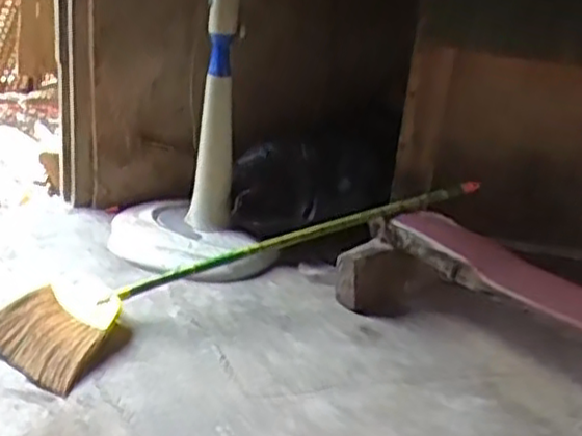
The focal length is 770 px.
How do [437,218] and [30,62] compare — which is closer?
[437,218]

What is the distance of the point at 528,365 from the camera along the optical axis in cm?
134.4

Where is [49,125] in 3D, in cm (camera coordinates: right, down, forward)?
(-83.9, -32.3, 263.5)

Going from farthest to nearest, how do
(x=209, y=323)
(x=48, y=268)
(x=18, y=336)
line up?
(x=48, y=268) → (x=209, y=323) → (x=18, y=336)

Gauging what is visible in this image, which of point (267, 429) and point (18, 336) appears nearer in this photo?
point (267, 429)

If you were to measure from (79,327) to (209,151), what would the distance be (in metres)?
0.463

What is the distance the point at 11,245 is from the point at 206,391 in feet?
2.266

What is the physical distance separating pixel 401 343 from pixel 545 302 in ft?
0.856

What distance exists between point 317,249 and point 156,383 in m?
0.479

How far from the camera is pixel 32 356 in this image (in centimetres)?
120.2

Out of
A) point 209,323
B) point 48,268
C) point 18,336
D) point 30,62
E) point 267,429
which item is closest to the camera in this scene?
point 267,429

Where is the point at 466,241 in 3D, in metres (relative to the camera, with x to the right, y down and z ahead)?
(0.310, 0.042, 1.372)

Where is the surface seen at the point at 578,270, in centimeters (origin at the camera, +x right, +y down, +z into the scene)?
(59.0, 10.8, 159.8)

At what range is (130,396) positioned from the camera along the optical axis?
1.154 metres

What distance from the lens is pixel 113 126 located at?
1.719m

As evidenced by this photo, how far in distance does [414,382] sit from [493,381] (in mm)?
142

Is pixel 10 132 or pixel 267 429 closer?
pixel 267 429

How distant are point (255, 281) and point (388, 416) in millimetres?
453

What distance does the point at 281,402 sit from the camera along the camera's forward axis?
3.909 ft

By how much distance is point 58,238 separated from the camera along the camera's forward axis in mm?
1660

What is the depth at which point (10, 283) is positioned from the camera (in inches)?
57.05

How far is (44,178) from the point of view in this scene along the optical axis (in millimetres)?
2250

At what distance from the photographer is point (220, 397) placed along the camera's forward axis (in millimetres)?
1174
